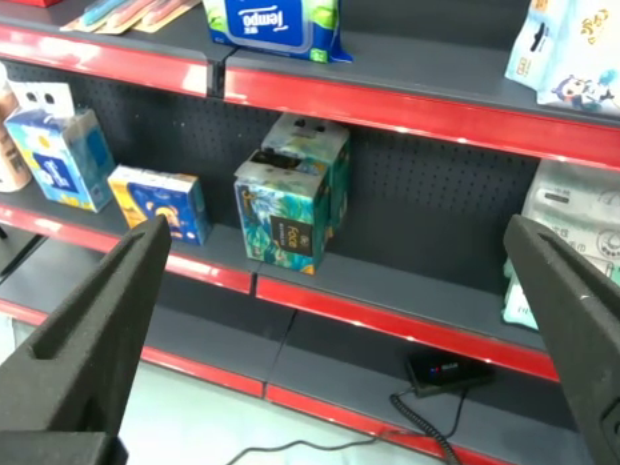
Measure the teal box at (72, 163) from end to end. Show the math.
Actual size ≈ 19.4 cm
Opposite edges: (46, 111), (95, 210)
Apparent size = √((95 - 46)² + (210 - 111)²) = 110 px
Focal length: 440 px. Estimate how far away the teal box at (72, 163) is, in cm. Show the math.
Distance = focal length · actual size / apparent size = 440 · 19.4 / 110 = 77.6 cm
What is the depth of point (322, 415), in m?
0.982
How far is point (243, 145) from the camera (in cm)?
90.5
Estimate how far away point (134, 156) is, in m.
1.014
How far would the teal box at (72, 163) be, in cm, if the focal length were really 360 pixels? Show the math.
Distance = focal length · actual size / apparent size = 360 · 19.4 / 110 = 63.5 cm
